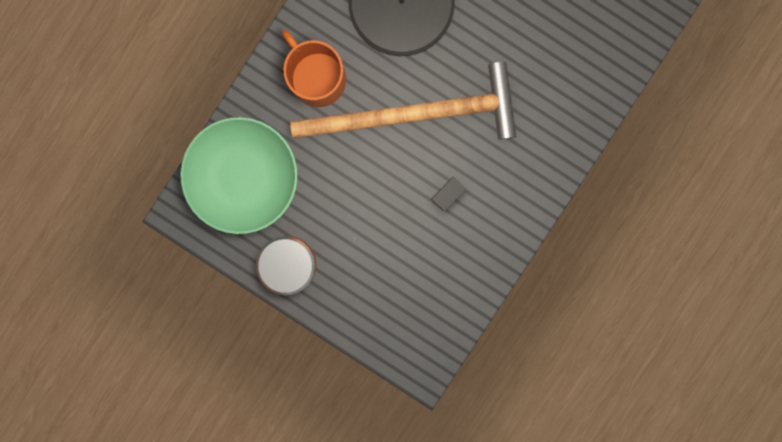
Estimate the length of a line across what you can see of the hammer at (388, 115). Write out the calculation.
Actual size ≈ 31.9 cm
Opposite edges: (291, 128), (510, 99)
Size in the image = √((510 - 291)² + (128 - 99)²) = 221 px
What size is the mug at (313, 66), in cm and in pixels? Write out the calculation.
Actual size ≈ 9.1 cm
Opposite edges: (312, 41), (316, 106)
Size in the image = √((316 - 312)² + (106 - 41)²) = 65 px
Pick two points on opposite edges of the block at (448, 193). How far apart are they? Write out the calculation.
Actual size ≈ 4.5 cm
Opposite edges: (437, 205), (459, 182)
Size in the image = √((459 - 437)² + (205 - 182)²) = 32 px
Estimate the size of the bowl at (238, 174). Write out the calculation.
Actual size ≈ 16.6 cm
Opposite edges: (238, 118), (238, 233)
Size in the image = 233 - 118 = 115 px
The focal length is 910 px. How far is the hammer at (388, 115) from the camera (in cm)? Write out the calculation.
Depth = focal length · actual size / size in the image = 910 · 31.9 / 221 = 131.4 cm
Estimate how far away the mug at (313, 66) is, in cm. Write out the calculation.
Depth = focal length · actual size / size in the image = 910 · 9.1 / 65 = 127.4 cm
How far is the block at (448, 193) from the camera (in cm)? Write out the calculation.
Depth = focal length · actual size / size in the image = 910 · 4.5 / 32 = 128.0 cm
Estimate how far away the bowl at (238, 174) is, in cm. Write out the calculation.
Depth = focal length · actual size / size in the image = 910 · 16.6 / 115 = 131.4 cm
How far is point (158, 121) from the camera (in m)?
2.222
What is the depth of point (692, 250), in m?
2.229
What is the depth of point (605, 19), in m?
1.346
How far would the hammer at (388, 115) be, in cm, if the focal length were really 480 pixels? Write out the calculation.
Depth = focal length · actual size / size in the image = 480 · 31.9 / 221 = 69.3 cm
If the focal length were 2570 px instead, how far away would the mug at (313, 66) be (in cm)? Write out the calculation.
Depth = focal length · actual size / size in the image = 2570 · 9.1 / 65 = 359.8 cm
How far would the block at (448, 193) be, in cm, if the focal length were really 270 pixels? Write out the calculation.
Depth = focal length · actual size / size in the image = 270 · 4.5 / 32 = 38.0 cm
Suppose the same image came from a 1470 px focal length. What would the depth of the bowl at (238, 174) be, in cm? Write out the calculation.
Depth = focal length · actual size / size in the image = 1470 · 16.6 / 115 = 212.2 cm
